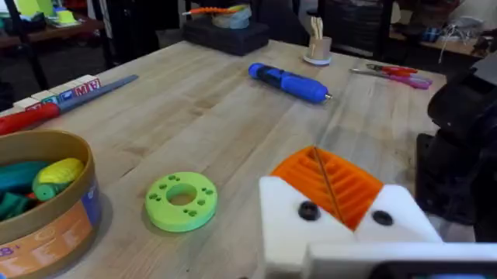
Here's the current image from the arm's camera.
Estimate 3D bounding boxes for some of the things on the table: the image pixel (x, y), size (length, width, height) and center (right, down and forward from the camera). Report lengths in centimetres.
1. green plastic disc: [176, 202]; [8.5, 8.2, 1.9]; [-8.3, 8.0, 35.6] cm

